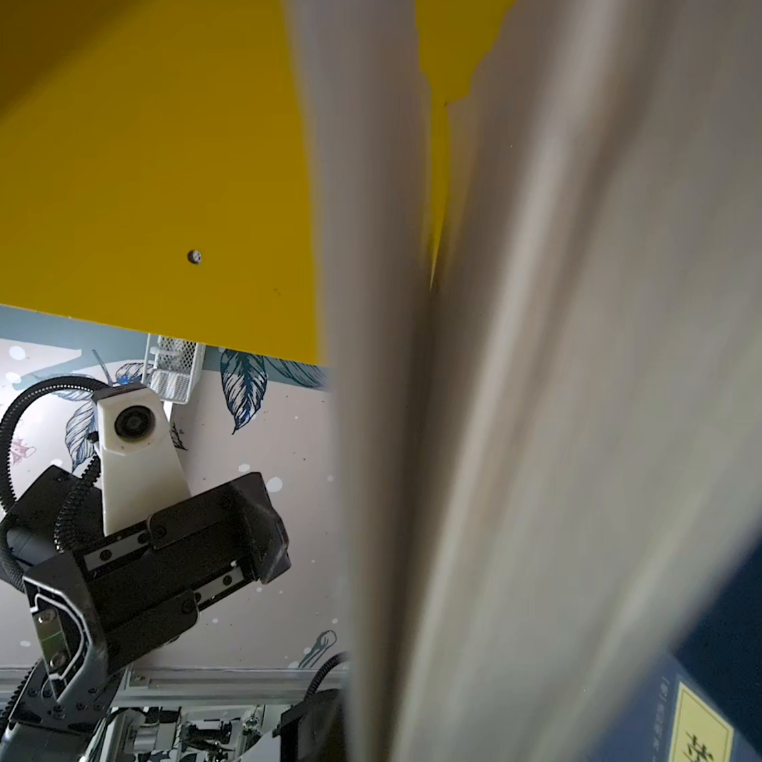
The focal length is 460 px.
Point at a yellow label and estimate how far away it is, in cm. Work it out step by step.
Location: (702, 732)
Opposite edges: (674, 722), (732, 730)
Apparent span = √((732 - 674)² + (730 - 722)²) = 59 px
Physical span ≈ 2.7 cm
Depth = focal length × physical span / apparent span = 460 × 2.7 / 59 = 21.1 cm
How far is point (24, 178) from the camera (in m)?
0.185
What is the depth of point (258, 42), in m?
0.195
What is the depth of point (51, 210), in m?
0.190
